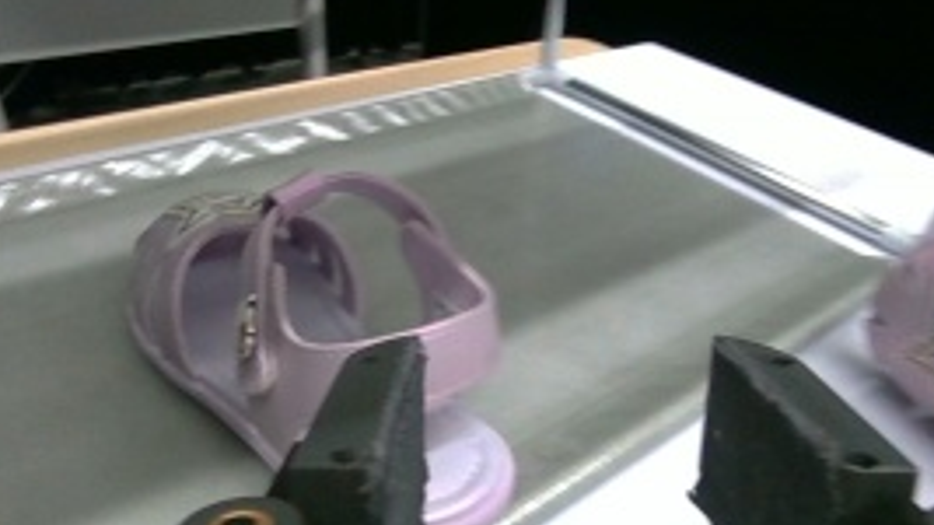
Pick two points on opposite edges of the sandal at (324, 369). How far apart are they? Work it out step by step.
Physical size ≈ 7.9 cm
Opposite edges: (257, 449), (443, 231)
Size in the image = √((443 - 257)² + (449 - 231)²) = 287 px
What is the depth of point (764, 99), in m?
0.501
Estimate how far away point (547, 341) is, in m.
0.279
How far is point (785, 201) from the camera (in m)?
0.390
